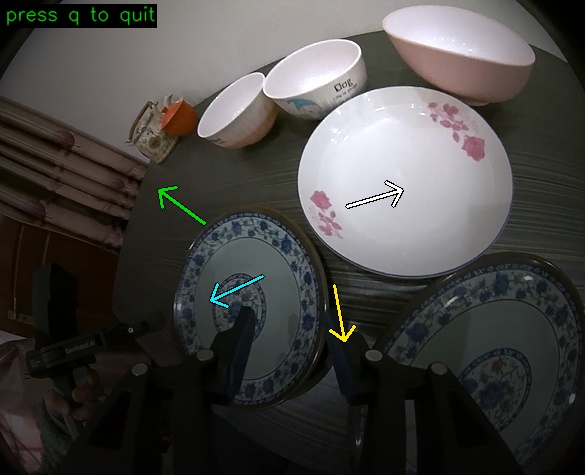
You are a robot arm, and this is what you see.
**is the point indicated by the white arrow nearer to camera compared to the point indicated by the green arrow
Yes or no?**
yes

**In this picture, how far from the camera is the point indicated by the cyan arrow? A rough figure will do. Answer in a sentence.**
The range from the camera to the point indicated by the cyan arrow is 23 centimetres.

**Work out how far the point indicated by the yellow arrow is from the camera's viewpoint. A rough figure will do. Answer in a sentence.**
The range from the camera to the point indicated by the yellow arrow is 8 centimetres.

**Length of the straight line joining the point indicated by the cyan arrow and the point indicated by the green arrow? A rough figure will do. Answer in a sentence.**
In the real scene, the point indicated by the cyan arrow and the point indicated by the green arrow are separated by 34 centimetres, point to point.

